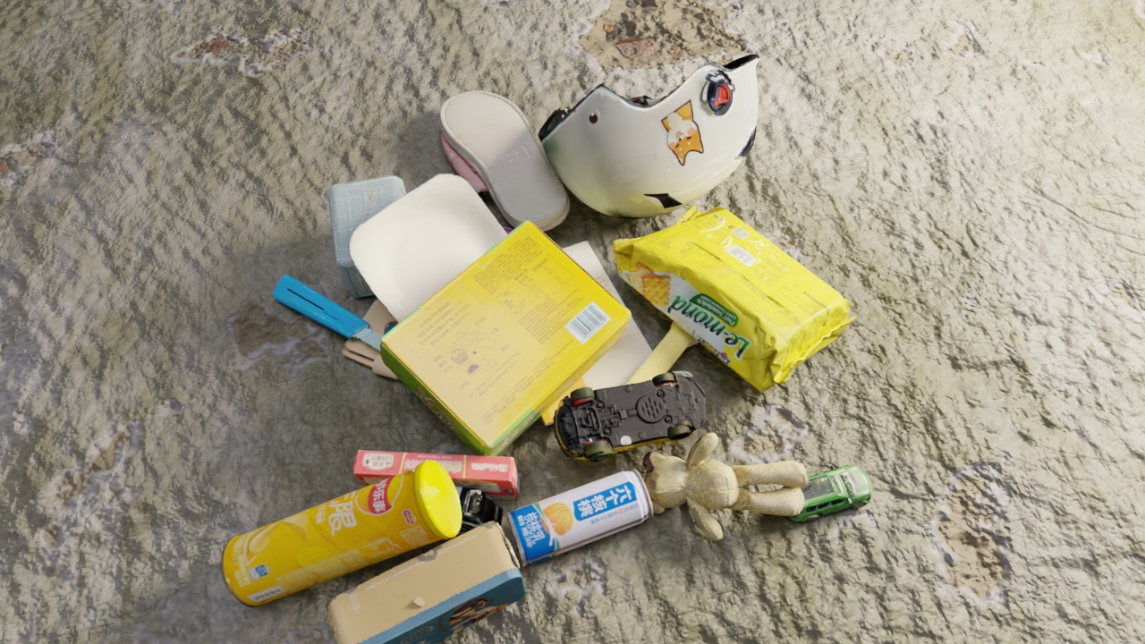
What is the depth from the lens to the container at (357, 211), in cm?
96.7
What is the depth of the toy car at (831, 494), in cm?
81.2
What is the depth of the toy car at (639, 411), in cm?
81.3
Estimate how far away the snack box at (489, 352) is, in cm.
84.3
